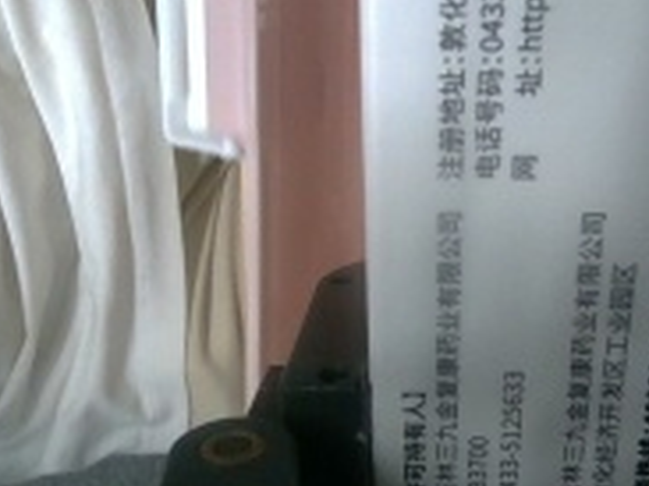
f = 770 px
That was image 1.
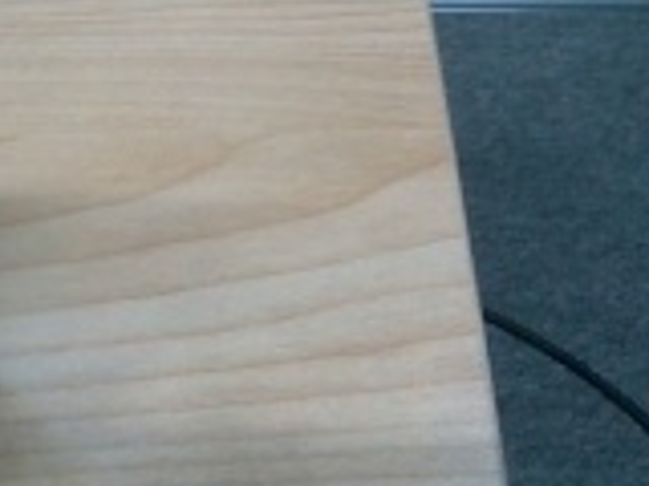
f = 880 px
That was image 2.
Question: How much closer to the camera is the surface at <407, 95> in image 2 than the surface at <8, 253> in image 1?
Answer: 146 mm

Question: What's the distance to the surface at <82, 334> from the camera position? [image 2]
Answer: 146 mm

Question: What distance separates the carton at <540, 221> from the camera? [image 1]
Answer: 64 mm

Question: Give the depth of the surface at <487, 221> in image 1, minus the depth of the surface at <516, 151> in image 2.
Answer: -1039 mm

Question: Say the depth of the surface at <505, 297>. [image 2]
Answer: 959 mm

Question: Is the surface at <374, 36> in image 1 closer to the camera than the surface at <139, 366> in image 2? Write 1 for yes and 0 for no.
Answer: 1

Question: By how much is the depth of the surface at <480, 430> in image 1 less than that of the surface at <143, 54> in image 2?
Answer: 126 mm

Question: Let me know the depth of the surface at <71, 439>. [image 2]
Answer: 133 mm

